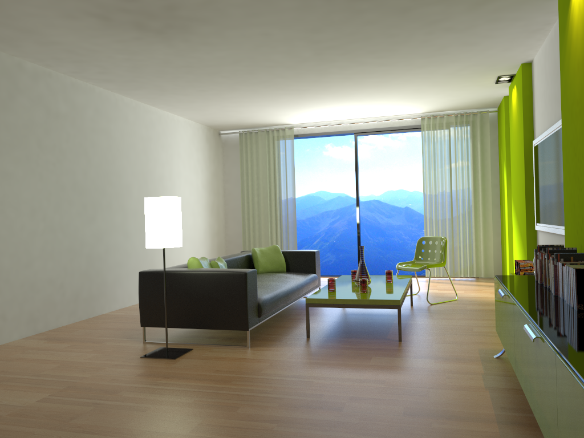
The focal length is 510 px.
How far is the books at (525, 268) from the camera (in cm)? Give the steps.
Edge pixels: (514, 267), (534, 267)
Real size ≈ 19.7 cm
Apparent size = 534 - 514 = 20 px
Distance from the camera = focal length * real size / apparent size = 510 * 19.7 / 20 = 502.4 cm
